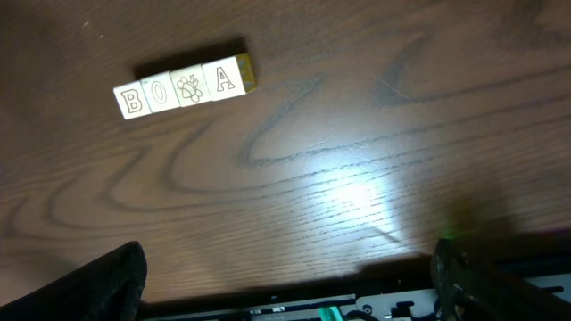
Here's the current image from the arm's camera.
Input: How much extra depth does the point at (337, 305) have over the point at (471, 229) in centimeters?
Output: ~4.2cm
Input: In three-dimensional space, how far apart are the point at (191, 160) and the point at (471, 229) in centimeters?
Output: ~26.8cm
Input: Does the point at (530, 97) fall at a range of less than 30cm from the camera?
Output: Yes
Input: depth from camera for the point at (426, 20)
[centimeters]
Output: ~20.3cm
